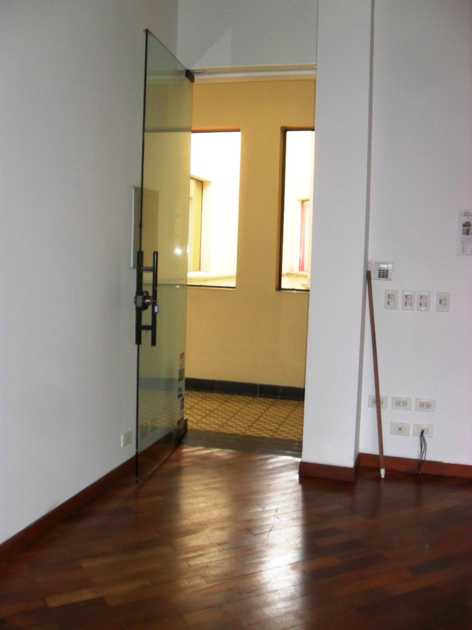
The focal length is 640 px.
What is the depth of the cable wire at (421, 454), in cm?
383.8
